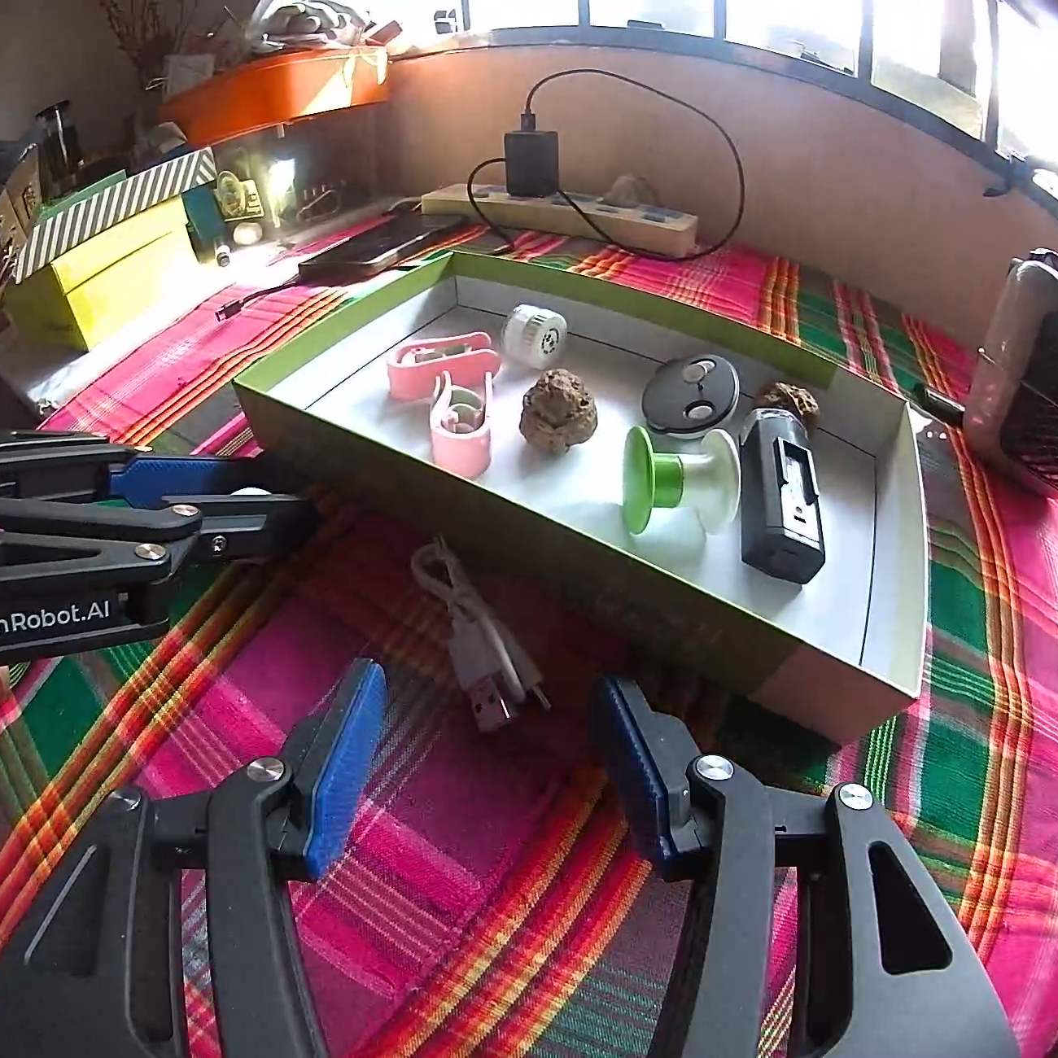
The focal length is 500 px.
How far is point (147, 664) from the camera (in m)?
0.14
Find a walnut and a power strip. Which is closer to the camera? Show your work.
Walnut: pixel (557, 420), depth ≈ 16.3 cm
Power strip: pixel (661, 229), depth ≈ 32.0 cm
Depths: 16.3 < 32.0
Closer to the camera: walnut
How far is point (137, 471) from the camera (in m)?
0.14
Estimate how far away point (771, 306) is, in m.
0.28
